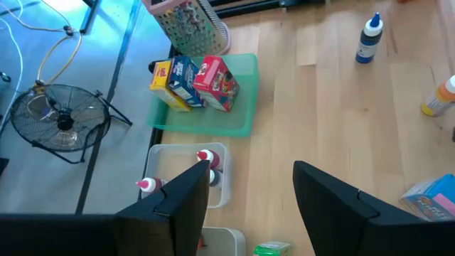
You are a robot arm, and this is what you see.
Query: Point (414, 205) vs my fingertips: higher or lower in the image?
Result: lower
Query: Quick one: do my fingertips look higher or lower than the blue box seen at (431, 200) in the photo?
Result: higher
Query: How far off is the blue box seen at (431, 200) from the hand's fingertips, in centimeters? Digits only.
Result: 30.8
